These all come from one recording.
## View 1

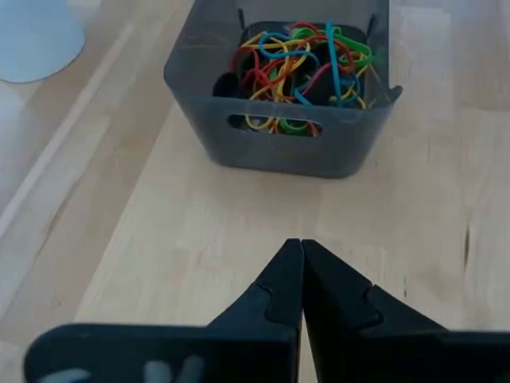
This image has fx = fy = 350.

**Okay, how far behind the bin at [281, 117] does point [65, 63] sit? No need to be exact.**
15 centimeters.

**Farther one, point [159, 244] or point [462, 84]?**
Point [462, 84].

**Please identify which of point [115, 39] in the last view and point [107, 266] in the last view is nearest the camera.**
Point [107, 266] in the last view.

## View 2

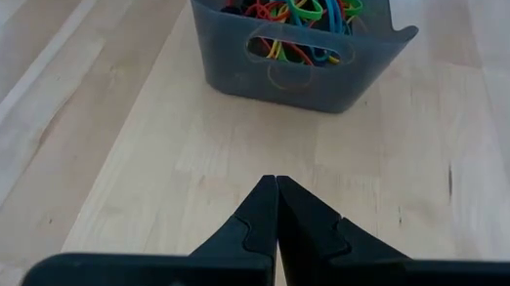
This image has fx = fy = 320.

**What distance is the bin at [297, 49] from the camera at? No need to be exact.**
20 centimeters.

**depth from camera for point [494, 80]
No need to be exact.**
29 centimeters.

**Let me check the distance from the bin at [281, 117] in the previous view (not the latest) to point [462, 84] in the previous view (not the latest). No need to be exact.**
19 centimeters.

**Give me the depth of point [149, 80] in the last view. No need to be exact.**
25 centimeters.

